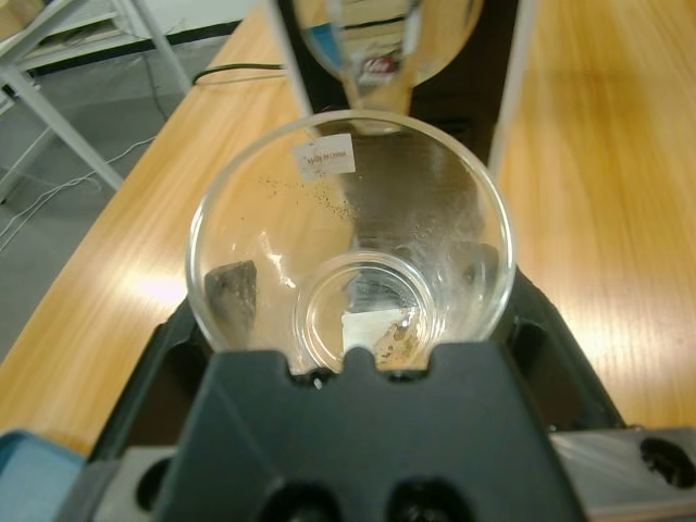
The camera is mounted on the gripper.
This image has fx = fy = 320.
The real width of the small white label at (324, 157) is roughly 0.012 meters.
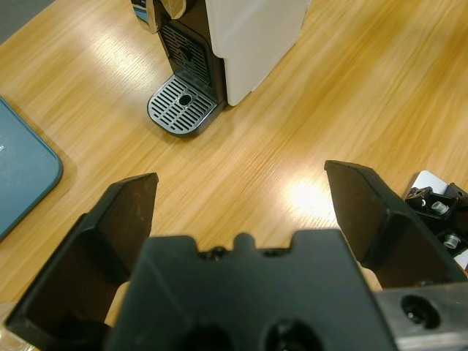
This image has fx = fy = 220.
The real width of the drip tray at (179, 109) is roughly 0.081 meters.
